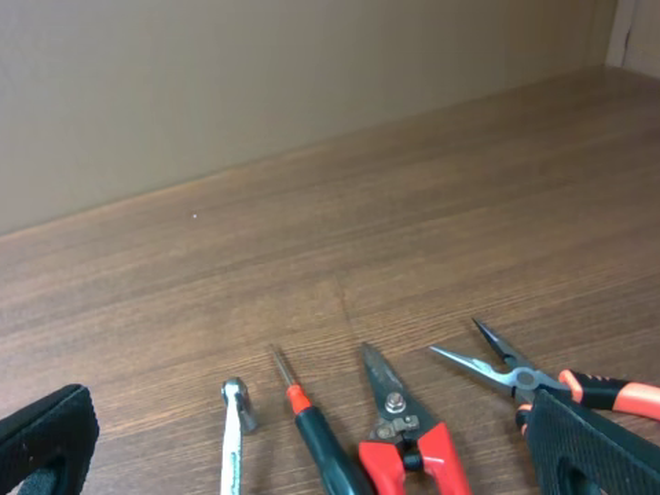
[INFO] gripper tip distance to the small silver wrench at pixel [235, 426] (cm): 19
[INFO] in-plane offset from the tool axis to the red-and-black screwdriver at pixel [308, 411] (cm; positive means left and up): (+0, -13)
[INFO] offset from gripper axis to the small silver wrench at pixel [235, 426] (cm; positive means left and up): (+5, -14)
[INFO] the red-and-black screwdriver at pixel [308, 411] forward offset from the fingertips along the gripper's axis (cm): 13
